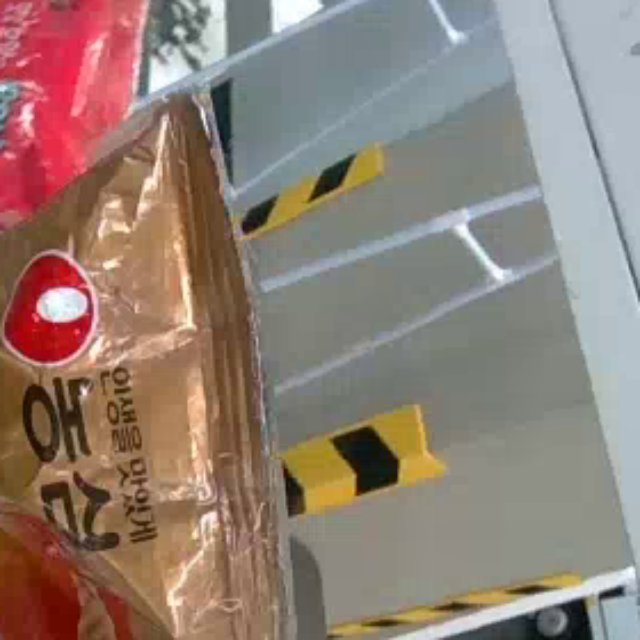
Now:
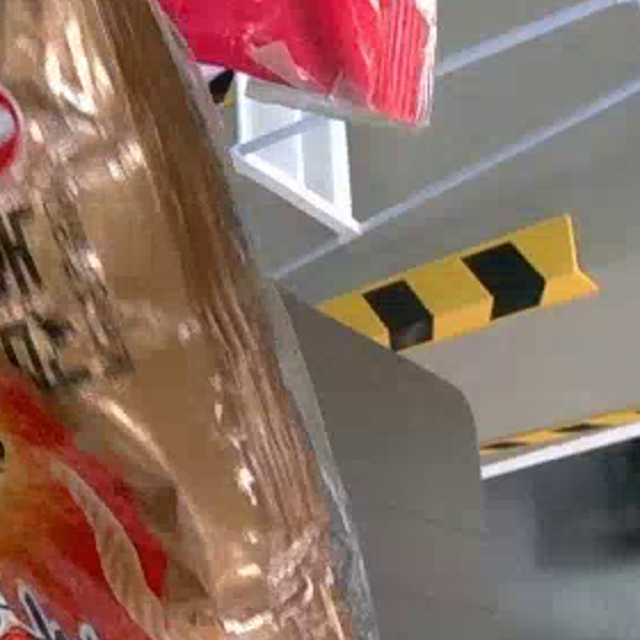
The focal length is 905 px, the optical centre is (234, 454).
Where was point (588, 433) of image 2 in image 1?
[462, 613]
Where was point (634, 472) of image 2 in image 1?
out of view
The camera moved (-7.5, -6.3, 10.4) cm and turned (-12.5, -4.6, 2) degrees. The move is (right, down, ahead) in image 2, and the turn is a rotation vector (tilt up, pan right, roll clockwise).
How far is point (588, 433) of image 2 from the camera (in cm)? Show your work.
Same point in image 1: (462, 613)
Lens distortion: small
With the camera's turn undone = (462, 613) rotated by (12.5, 4.6, -2) degrees = (540, 406)
Disparity in x = 540 - 588 = -48 px
Pixels from centre = 540 - 234 = 306 px
Depth = (focal length * move right - pixels from centre * move ahead) / disparity = (905 * (-7.5) - 306 * 10.4) / (-48) = (-6787.5 - 3182.4) / (-48) = -9969.9 / (-48) = 207.7 cm
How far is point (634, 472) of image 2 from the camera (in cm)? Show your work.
Same point in image 1: out of view, so can't triangulate
Depth by eye: about 380.7 cm
